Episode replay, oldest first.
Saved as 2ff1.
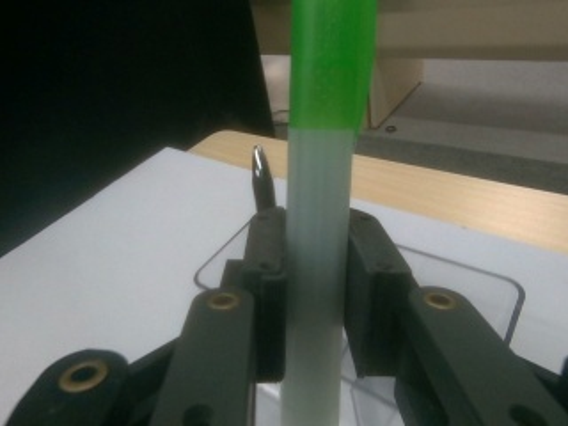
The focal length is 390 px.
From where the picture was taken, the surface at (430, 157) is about 157.4 cm away.
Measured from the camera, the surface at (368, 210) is 35.4 cm away.
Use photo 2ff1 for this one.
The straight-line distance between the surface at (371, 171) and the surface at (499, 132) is 145.6 cm.
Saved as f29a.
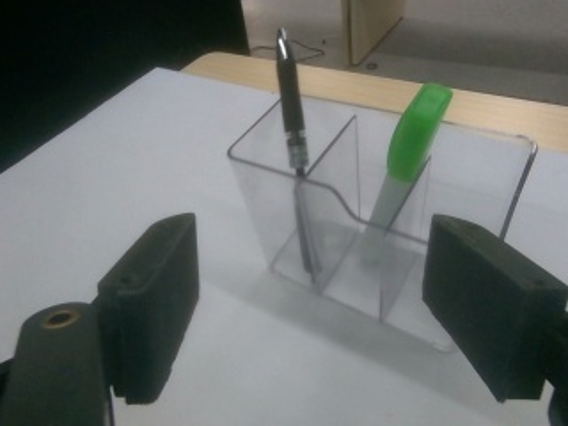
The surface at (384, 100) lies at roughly 41.8 cm from the camera.
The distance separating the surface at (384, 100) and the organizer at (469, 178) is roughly 25.2 cm.
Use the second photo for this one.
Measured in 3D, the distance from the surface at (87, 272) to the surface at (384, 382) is 22.3 cm.
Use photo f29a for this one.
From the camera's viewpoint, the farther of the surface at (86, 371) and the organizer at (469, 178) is the organizer at (469, 178).
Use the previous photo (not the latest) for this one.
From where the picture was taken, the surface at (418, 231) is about 32.1 cm away.
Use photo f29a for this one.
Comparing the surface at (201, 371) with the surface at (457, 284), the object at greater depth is the surface at (201, 371).
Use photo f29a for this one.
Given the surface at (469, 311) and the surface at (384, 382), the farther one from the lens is the surface at (384, 382).
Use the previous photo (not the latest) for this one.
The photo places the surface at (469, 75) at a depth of 208.0 cm.
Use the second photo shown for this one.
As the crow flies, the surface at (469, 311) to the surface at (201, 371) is 18.1 cm.
